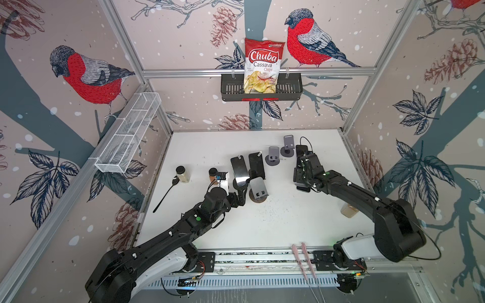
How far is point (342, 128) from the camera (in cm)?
126.5
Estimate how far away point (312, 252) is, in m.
0.779
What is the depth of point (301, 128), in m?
1.284
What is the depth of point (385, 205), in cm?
46.9
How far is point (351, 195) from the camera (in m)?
0.538
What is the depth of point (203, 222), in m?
0.595
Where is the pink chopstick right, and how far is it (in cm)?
(304, 247), 79.5 cm
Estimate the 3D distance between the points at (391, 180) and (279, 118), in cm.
68.5
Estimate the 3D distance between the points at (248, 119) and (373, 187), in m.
0.827
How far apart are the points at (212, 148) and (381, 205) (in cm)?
89.1
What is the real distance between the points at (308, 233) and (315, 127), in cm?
71.8
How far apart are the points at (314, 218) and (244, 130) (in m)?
0.703
